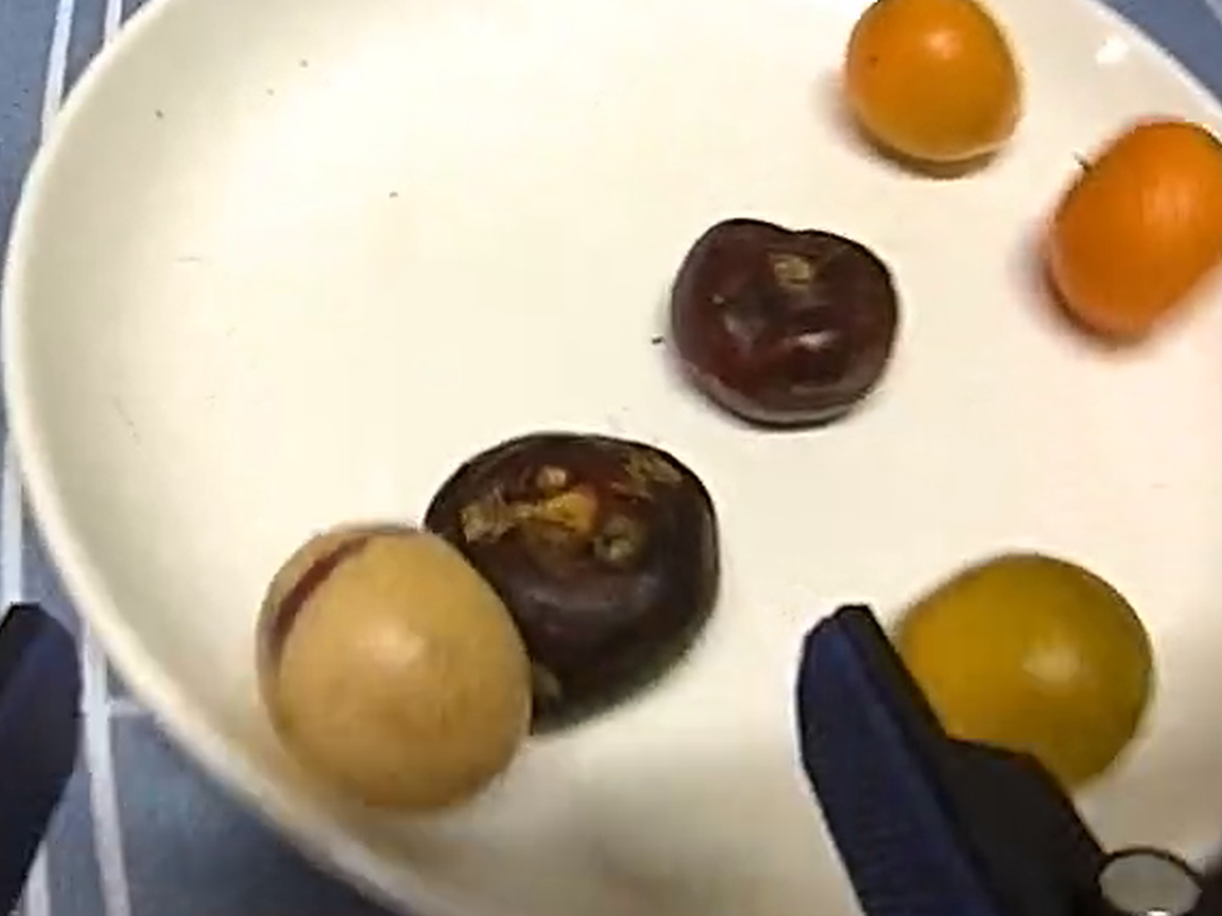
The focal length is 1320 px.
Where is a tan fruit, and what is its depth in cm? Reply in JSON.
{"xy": [396, 696], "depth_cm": 15.4}
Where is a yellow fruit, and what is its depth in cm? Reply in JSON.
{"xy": [1028, 664], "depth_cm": 16.6}
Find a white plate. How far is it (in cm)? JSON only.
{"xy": [392, 125], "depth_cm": 27.3}
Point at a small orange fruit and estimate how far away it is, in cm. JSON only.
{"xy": [932, 75], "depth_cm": 25.5}
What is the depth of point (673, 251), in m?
0.258
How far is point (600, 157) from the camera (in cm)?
27.4
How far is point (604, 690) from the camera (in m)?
0.184
